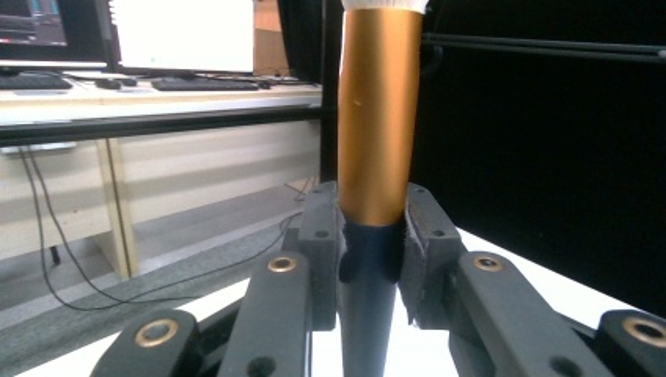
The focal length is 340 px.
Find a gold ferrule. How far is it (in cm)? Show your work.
Position in the image: (377, 93)
Edge pixels: (340, 113), (413, 119)
Span in the image = √((413 - 340)² + (119 - 113)²) = 73 px
Physical span ≈ 1.8 cm
Distance from the camera = focal length × physical span / span in the image = 340 × 1.8 / 73 = 8.4 cm
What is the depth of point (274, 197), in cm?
219.5
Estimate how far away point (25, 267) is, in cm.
134.9
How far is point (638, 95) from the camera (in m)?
0.845
